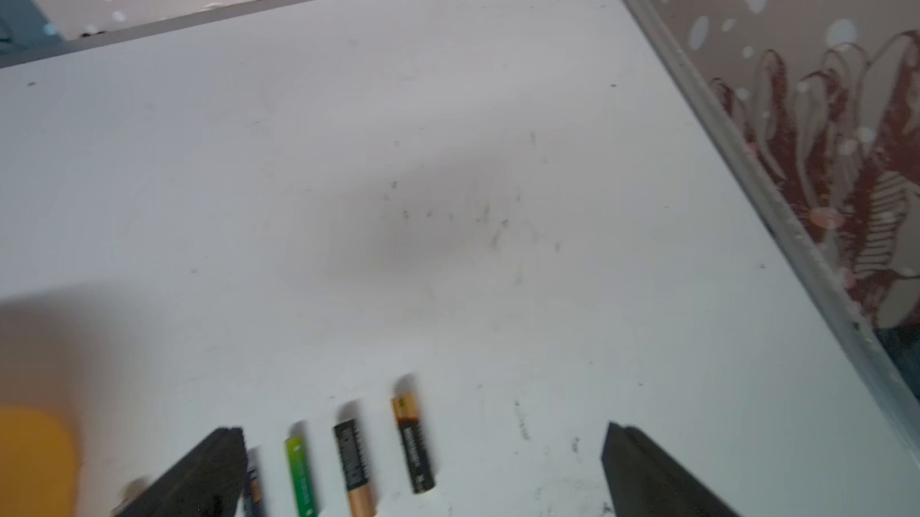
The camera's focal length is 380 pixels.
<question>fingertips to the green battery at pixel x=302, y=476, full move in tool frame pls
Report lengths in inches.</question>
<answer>Left by 3 inches, down by 5 inches, forward by 3 inches.</answer>
